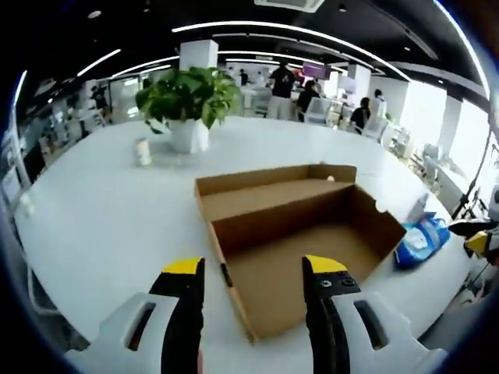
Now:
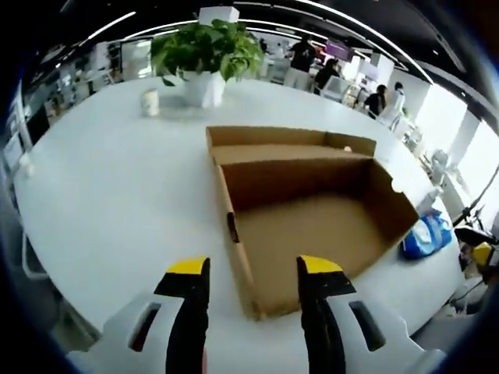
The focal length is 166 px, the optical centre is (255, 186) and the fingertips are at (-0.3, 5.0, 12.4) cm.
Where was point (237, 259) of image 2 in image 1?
[232, 301]
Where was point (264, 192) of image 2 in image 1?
[255, 237]
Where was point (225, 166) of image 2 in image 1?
[215, 221]
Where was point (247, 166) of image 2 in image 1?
[236, 219]
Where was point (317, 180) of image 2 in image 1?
[304, 214]
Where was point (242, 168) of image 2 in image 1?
[231, 219]
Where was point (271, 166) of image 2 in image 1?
[258, 211]
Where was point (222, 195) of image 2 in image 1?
[214, 245]
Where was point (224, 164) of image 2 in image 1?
[213, 220]
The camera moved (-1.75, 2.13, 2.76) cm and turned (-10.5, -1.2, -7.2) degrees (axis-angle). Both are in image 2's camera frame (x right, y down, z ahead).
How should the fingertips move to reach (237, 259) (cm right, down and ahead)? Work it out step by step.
Same point in image 1: (232, 301)
Lens distortion: too large to triangulate
Depth ≈ 11.9 cm
Right of the camera ≈ -1.4 cm
Down from the camera ≈ 5.7 cm
From the fingertips = (right, down, depth) - fingertips = (-1.4, 5.7, 11.9) - (-0.3, 5.0, 12.4) = (-1.1, 0.7, -0.5) cm
Between the fingers? yes
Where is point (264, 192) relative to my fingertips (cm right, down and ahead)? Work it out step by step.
Same point in image 1: (255, 237)
Lens distortion: small
Corrected for the turn = (255, 237) rotated by (10.5, 1.2, 7.2) degrees = (254, 205)
Disparity in y = 205 - 192 = 13 px
Pixels from centre = 205 - 186 = 19 px
Depth = (focal length * move down - pixels from centre * move ahead) / disparity = (166 * 2.13 - 19 * 2.76) / 13 = (353.58 - 52.44) / 13 = 301.14 / 13 = 23.2 cm
Right of the camera ≈ 1.3 cm
Down from the camera ≈ 1.0 cm
From the fingertips = (right, down, depth) - fingertips = (1.3, 1.0, 23.2) - (-0.3, 5.0, 12.4) = (1.6, -4.0, 10.8) cm
Between the fingers? no
